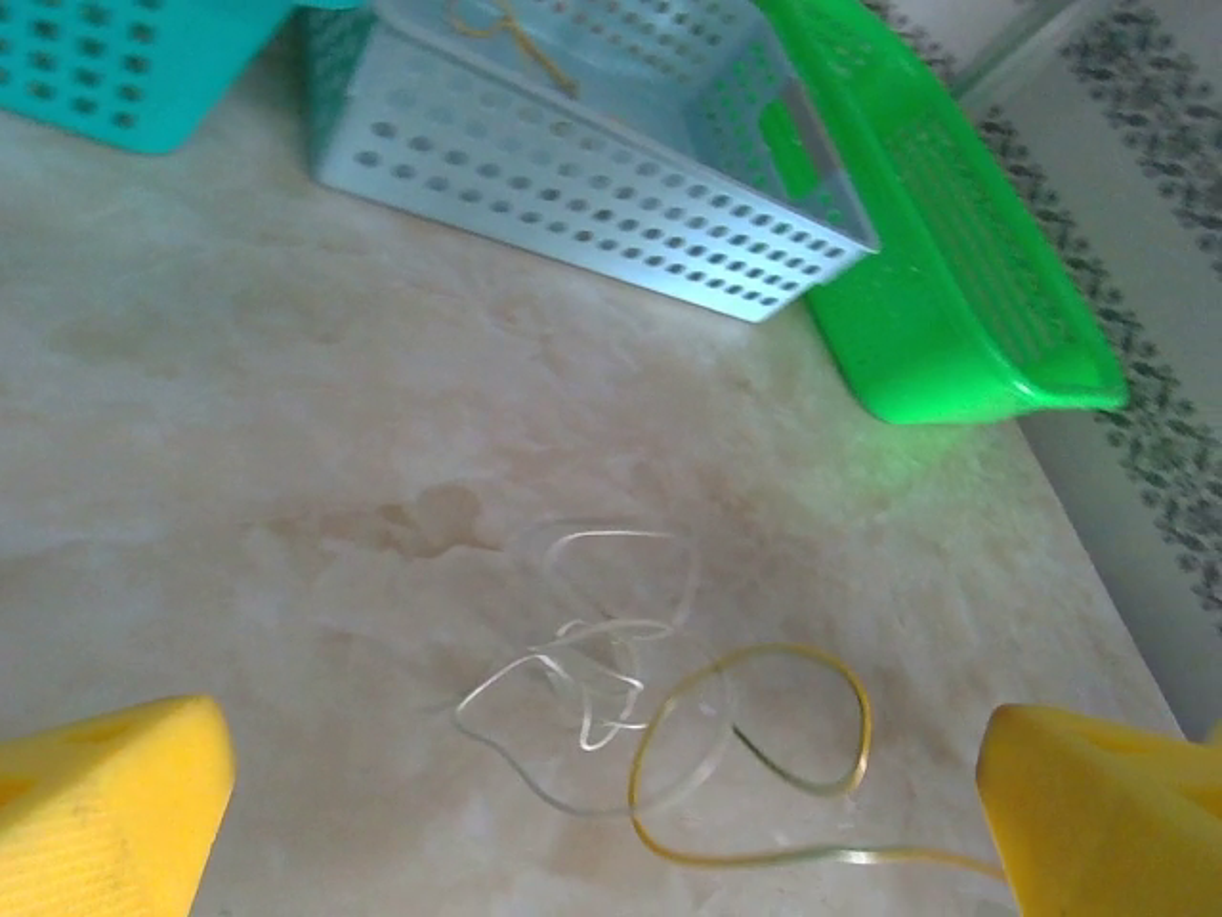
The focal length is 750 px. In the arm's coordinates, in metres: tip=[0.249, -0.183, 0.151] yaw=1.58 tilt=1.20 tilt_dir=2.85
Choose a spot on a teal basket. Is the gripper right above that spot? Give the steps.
Teal basket: pixel (125, 75)
Where the gripper would land: (263, 870)
Gap right in the image ≈ -0.107 m
Gap up in the image ≈ 0.192 m
Image right, in the arm's axes = (cos(yaw), sin(yaw)) = (cos(1.58), sin(1.58)) = (-0.009, 1.000)
Image up, in the arm's axes = (-sin(yaw), cos(yaw)) = (-1.000, -0.009)
Move = gap right · image right + gap up · image up = -0.107 · (-0.009, 1.000) + 0.192 · (-1.000, -0.009) = (-0.191, -0.109) m
New position = tip + move = (0.249, -0.183) + (-0.191, -0.109) = (0.058, -0.292) m
Distance to move = √((-0.191)² + (-0.109)²) = 0.220 m
Lined up (within 0.02 m)? 0.220 ≥ 0.02, so no
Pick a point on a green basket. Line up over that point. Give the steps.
Green basket: pixel (961, 325)
Where the gripper would land: (263, 870)
Gap right in the image ≈ 0.265 m
Gap up in the image ≈ 0.276 m
Image right, in the arm's axes = (cos(yaw), sin(yaw)) = (cos(1.58), sin(1.58)) = (-0.009, 1.000)
Image up, in the arm's axes = (-sin(yaw), cos(yaw)) = (-1.000, -0.009)
Move = gap right · image right + gap up · image up = 0.265 · (-0.009, 1.000) + 0.276 · (-1.000, -0.009) = (-0.278, 0.263) m
New position = tip + move = (0.249, -0.183) + (-0.278, 0.263) = (-0.029, 0.080) m
Distance to move = √((-0.278)² + 0.263²) = 0.383 m
Lined up to begin with (within 0.02 m)? 0.383 ≥ 0.02, so no
